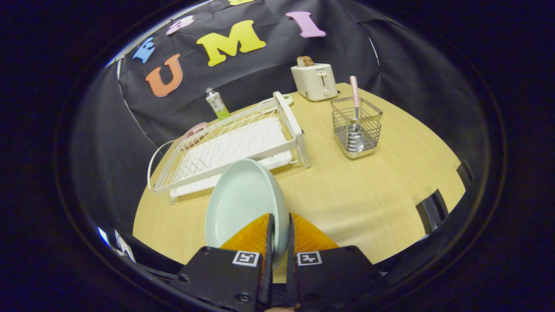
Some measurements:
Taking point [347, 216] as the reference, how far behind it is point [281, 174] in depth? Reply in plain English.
Point [281, 174] is 10.2 cm farther back.

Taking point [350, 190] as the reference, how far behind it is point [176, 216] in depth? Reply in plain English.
Point [176, 216] is 5.6 cm farther back.

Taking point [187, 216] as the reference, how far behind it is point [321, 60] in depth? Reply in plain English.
Point [321, 60] is 30.5 cm farther back.

